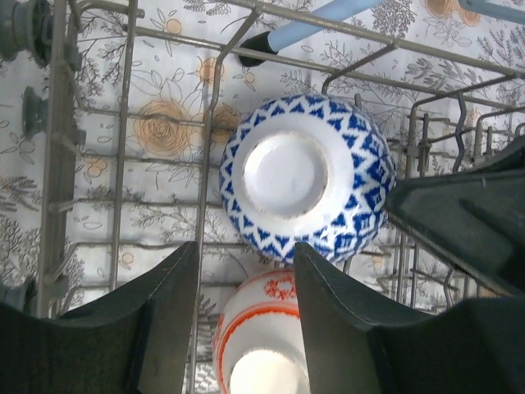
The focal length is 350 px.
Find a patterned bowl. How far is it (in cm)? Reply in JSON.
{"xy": [308, 170], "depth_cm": 18.6}
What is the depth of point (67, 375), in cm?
4.9
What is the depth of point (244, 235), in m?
0.214
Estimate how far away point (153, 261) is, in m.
0.248
